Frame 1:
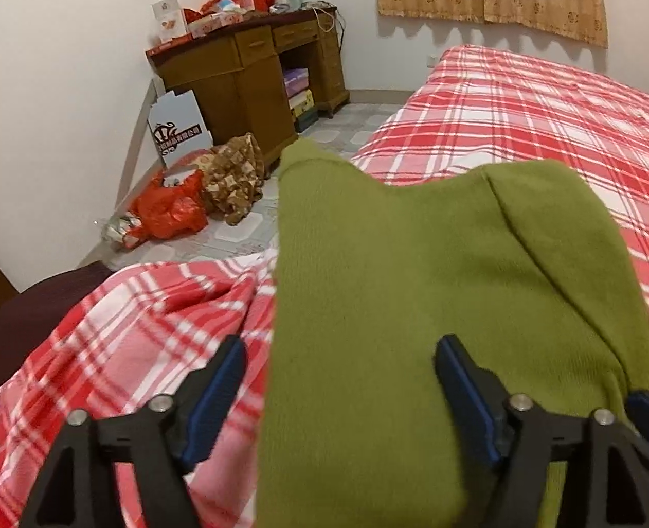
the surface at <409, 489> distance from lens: 0.075 m
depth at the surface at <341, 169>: 0.201 m
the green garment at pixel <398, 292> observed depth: 0.133 m
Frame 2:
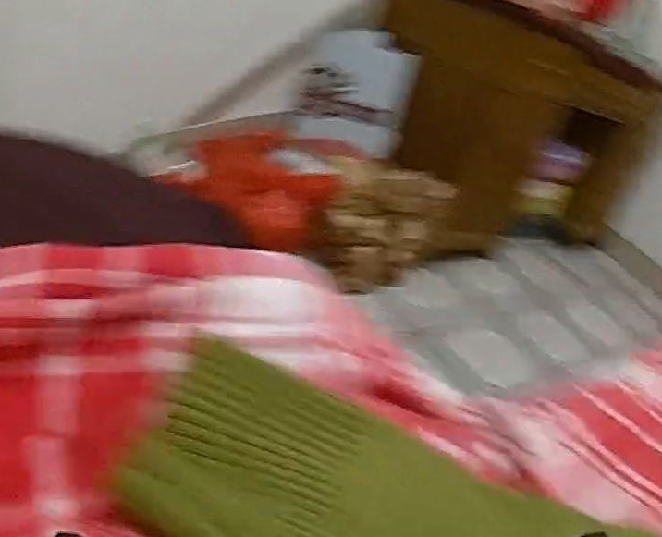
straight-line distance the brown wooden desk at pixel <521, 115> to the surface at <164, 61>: 0.921 m
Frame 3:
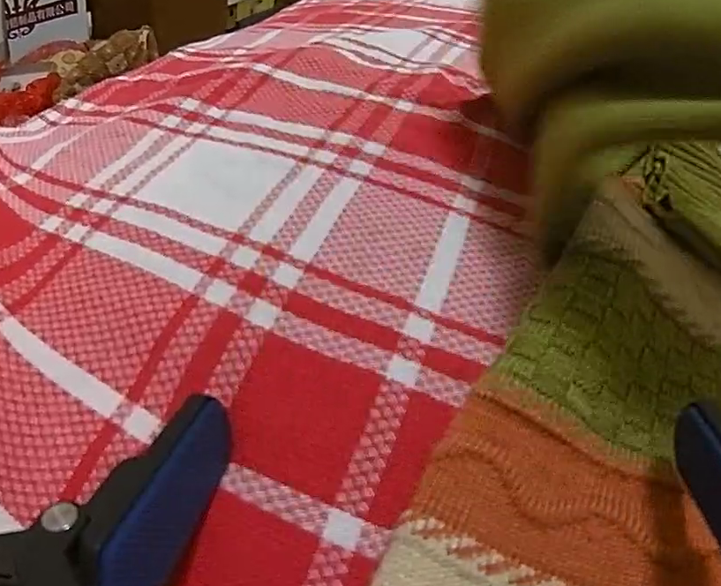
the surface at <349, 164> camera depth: 0.180 m
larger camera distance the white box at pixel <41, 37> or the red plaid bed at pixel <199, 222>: The white box
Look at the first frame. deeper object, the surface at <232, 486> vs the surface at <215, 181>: The surface at <215, 181>
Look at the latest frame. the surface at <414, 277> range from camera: 0.145 m
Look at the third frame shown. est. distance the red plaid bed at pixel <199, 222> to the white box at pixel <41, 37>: 1.595 m
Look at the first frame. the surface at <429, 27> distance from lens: 1.474 m
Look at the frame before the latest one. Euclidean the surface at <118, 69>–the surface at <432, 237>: 0.907 m
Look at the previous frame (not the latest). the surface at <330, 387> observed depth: 0.209 m
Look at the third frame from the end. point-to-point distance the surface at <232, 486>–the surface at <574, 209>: 0.223 m
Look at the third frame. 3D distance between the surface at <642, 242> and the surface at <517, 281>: 0.039 m
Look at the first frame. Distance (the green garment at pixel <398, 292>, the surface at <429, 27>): 2.097 m
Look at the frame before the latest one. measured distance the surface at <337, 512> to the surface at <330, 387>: 0.056 m
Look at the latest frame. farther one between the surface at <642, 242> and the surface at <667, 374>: The surface at <642, 242>
